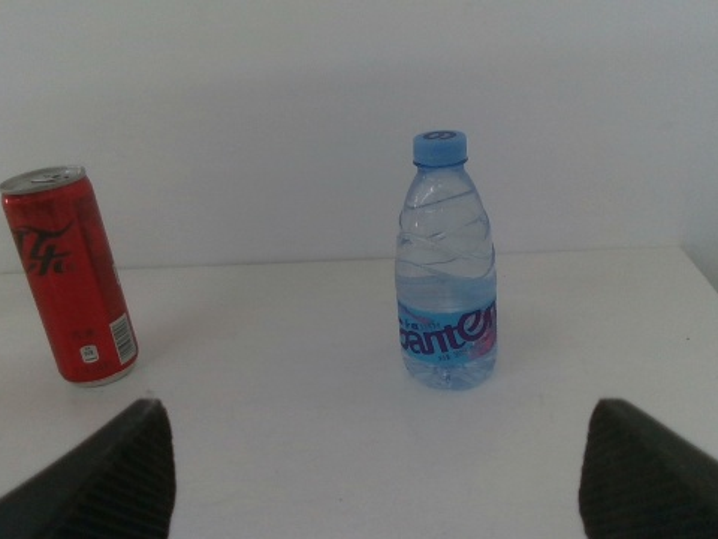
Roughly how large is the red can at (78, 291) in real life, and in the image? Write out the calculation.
Actual span ~ 15.6 cm
Opposite edges: (38, 169), (109, 382)
Span in the image = sqrt((109 - 38)**2 + (382 - 169)**2) = 225 px
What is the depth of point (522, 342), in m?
0.488
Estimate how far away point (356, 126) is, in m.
0.601
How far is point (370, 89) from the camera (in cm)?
58.5
